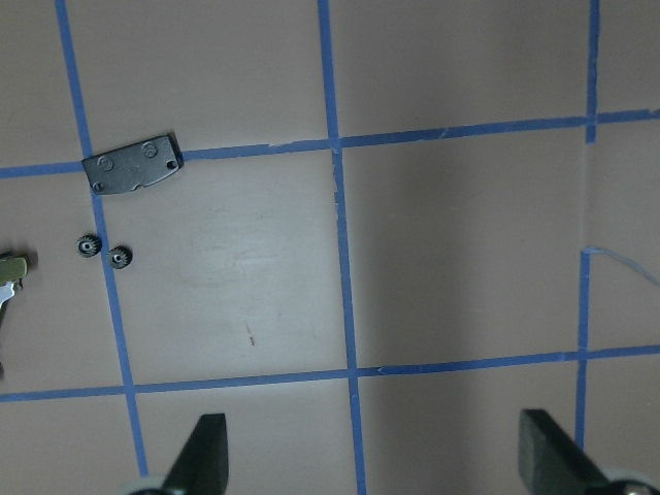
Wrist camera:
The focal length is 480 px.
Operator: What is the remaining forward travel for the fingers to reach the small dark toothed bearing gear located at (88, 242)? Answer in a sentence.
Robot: Along where the gripper points, the separation between its tips and the small dark toothed bearing gear located at (88, 242) is 31.8 cm.
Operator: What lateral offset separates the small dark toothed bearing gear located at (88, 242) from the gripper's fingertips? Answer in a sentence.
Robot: The lateral move that lines the hand up with the small dark toothed bearing gear located at (88, 242) is 25.8 cm left.
